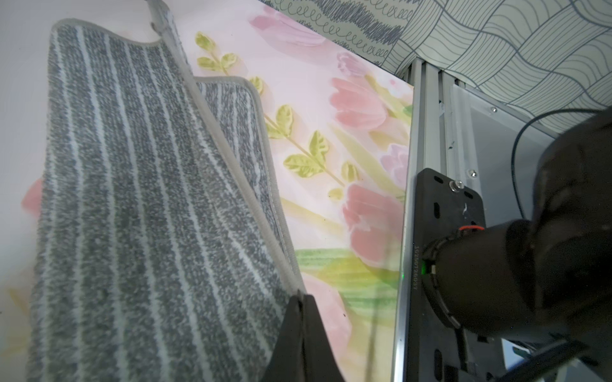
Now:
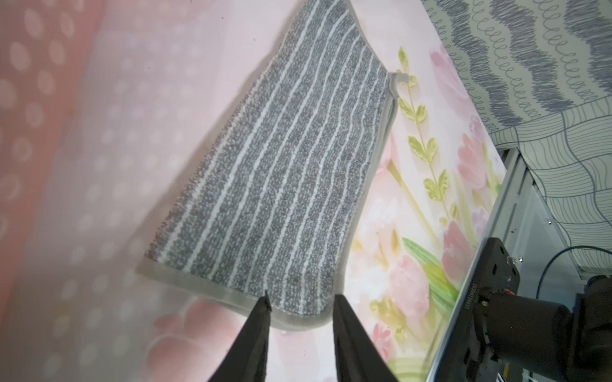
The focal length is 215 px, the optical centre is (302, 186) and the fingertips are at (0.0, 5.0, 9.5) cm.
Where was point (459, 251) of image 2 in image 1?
[377, 216]
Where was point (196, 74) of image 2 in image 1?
out of view
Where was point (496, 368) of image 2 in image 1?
[489, 351]
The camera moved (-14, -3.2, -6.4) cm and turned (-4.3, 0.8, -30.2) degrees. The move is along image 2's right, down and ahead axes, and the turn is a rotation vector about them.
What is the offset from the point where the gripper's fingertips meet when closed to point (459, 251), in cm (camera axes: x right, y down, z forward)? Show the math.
Match in image 1: (377, 216)
Lens distortion: small
With the camera's turn undone = (377, 216) rotated by (4.3, -0.8, 30.2) degrees = (352, 233)
Shift in x = 352 - 459 = -107 px
Pixels from centre = 352 - 302 = 50 px
Depth = (focal length * move right - pixels from centre * move ahead) / shift = (215 * (-14) - 50 * (-6.4)) / (-107) = (-3010 - (-320)) / (-107) = -2690 / (-107) = 25.1 cm
Right of the camera: about 18.4 cm
Down from the camera: about 7.1 cm
Offset = (right, down, depth) - fingertips = (18.4, 7.1, 25.1) - (0.0, 5.0, 9.5) = (18.4, 2.1, 15.6) cm
Is that point where the fingertips would close? no
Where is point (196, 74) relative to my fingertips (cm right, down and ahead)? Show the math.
Match in image 1: out of view, so can't triangulate
Depth: about 14.5 cm
Right of the camera: about -7.2 cm
Down from the camera: about -7.1 cm
Offset = (right, down, depth) - fingertips = (-7.2, -7.1, 14.5) - (0.0, 5.0, 9.5) = (-7.2, -12.1, 5.0) cm
Is that point where the fingertips would close? no
